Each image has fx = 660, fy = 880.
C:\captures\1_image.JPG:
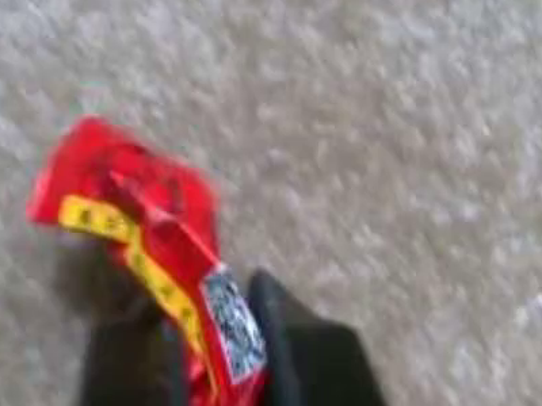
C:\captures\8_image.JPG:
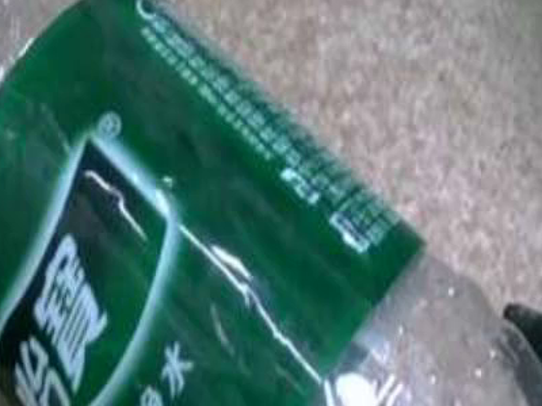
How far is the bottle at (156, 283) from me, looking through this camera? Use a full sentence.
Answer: The picture puts the bottle at (156, 283) at a depth of 0.09m.
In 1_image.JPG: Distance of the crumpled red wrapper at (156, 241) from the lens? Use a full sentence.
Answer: In camera coordinates, the crumpled red wrapper at (156, 241) has a depth of 0.11m.
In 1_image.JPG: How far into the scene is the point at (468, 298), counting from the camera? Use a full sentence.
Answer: The z-distance from the camera to the point at (468, 298) is 0.15m.
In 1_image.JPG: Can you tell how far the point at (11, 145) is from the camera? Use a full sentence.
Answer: Looking through the camera, the point at (11, 145) is about 0.13m away.
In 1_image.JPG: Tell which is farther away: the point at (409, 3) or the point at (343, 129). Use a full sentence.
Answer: Of the point at (409, 3) and the point at (343, 129), the camera is farther from the point at (409, 3).
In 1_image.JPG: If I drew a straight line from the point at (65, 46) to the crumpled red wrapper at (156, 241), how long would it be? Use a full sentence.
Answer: Measured in 3D, the distance from the point at (65, 46) to the crumpled red wrapper at (156, 241) is 0.06m.
